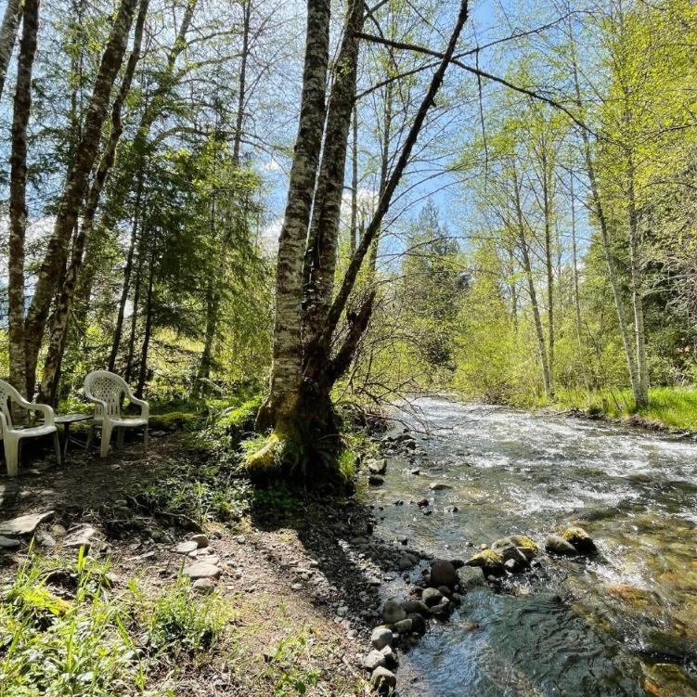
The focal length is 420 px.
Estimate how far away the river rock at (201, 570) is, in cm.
303.3
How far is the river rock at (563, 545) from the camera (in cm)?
405.3
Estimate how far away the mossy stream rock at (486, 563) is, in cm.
372.1
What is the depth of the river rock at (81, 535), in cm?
308.4
